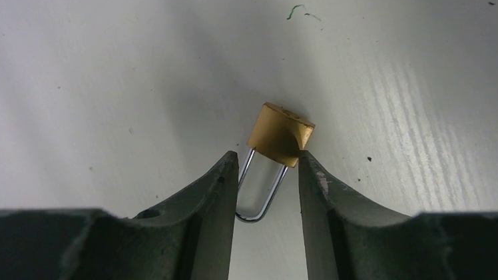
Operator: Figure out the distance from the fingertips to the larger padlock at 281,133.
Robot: 0.015 m
